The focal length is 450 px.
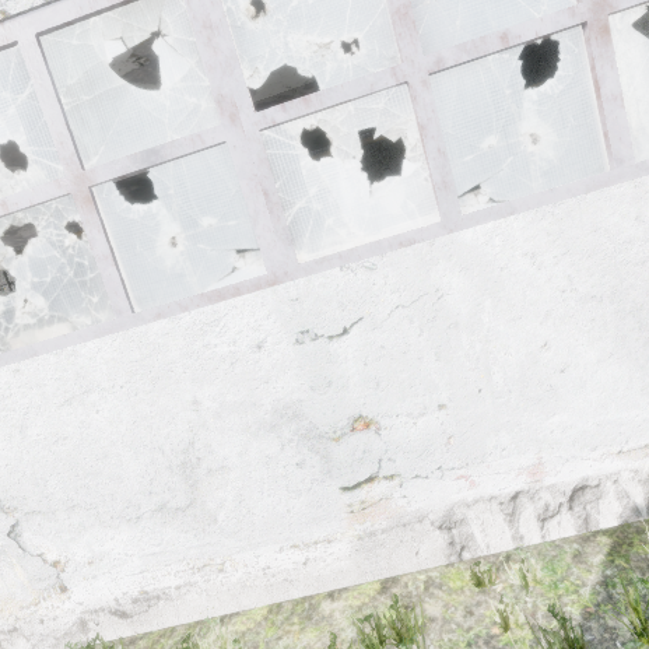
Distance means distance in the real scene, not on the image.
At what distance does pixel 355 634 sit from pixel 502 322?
105 inches

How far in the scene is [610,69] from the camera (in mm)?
3384

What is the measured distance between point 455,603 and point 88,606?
3.20 meters

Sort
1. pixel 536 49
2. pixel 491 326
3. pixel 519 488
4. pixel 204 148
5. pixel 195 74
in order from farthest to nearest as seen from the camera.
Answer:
1. pixel 536 49
2. pixel 195 74
3. pixel 519 488
4. pixel 491 326
5. pixel 204 148

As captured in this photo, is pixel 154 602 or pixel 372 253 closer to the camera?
pixel 372 253

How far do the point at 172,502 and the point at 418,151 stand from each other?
20.3 m

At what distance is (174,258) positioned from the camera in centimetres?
981

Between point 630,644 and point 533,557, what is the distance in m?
0.86

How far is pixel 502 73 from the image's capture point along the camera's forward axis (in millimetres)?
17289

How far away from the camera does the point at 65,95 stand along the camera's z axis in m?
8.07

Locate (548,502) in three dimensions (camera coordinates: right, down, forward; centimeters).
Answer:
(183, 147, 394)

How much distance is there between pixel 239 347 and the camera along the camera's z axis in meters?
3.60

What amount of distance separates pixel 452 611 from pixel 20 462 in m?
3.73

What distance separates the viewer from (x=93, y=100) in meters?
8.62

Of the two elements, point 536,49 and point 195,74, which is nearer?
point 195,74

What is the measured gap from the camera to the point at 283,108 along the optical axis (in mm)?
3322

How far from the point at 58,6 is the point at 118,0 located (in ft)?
1.52

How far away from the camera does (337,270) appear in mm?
3522

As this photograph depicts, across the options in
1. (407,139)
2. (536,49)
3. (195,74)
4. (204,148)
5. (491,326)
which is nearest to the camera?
(204,148)

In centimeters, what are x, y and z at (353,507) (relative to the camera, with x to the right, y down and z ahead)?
(22, 154, 388)

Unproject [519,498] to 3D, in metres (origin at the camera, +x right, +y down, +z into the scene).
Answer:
(1.59, 1.43, 3.92)

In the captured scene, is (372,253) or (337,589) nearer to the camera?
(372,253)

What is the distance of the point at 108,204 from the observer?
59.7 ft
